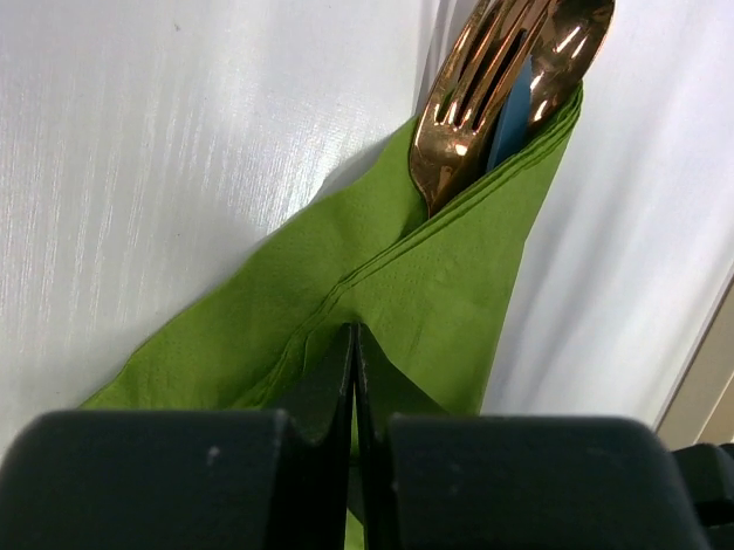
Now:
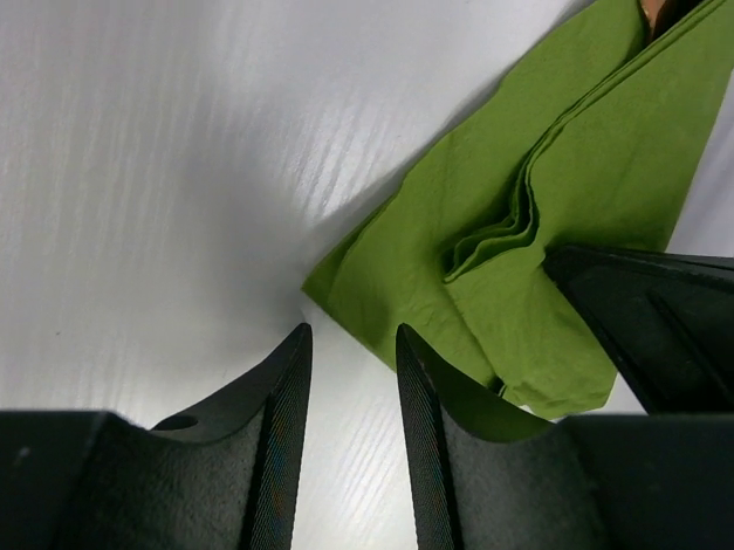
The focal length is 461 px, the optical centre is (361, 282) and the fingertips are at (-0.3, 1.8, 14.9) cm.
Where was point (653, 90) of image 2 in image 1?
[430, 269]
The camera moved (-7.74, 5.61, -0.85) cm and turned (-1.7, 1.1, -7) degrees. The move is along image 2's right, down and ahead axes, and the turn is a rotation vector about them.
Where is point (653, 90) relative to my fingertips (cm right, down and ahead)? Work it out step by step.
Match in image 1: (430, 269)
Lens distortion: small
Without the rotation = (430, 269) rotated by (1.7, -1.1, 7) degrees = (423, 263)
Shift in x = 423 - 653 = -230 px
Pixels from centre = 423 - 361 = 62 px
Depth = (focal length * move right - pixels from centre * move ahead) / shift = (461 * (-7.74) - 62 * (-0.85)) / (-230) = (-3568.14 - (-52.7)) / (-230) = -3515.44 / (-230) = 15.3 cm
Right of the camera ≈ 9.8 cm
Down from the camera ≈ -6.5 cm
From the fingertips = (right, down, depth) - fingertips = (9.8, -6.5, 15.3) - (-0.3, 1.8, 14.9) = (10.1, -8.3, 0.4) cm
Between the fingers? no
